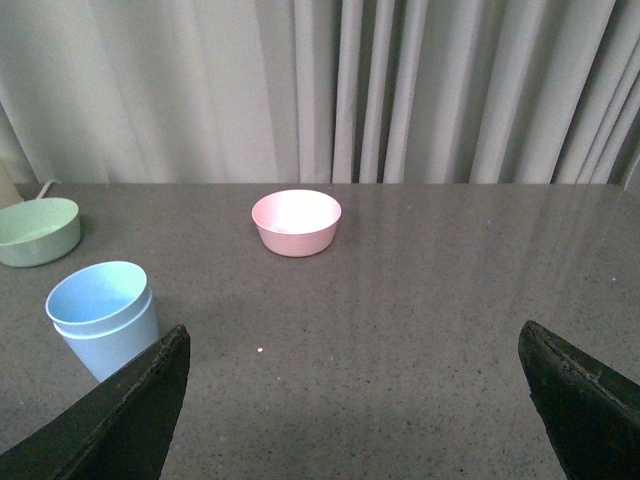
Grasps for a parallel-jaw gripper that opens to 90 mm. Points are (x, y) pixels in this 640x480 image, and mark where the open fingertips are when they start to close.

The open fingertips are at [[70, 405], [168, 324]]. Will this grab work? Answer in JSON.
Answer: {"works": false, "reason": "slips"}

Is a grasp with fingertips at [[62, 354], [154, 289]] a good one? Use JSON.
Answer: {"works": true}

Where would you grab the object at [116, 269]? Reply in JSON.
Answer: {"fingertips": [[48, 339], [161, 296]]}

